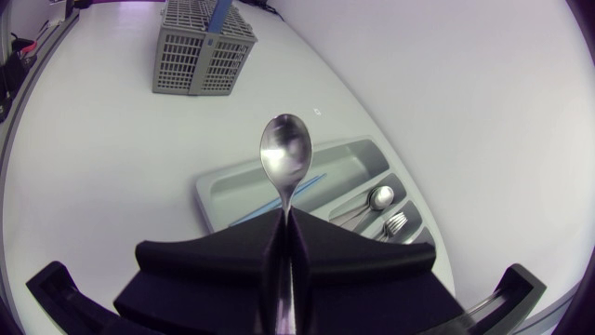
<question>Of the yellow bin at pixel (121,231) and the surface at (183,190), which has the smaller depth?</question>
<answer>no yellow bin in view</answer>
<question>Looking at this photo, would you say the shiny metal spoon at pixel (285,153) is nearer to the camera than the surface at (218,225)? (yes/no)</question>
<answer>yes</answer>
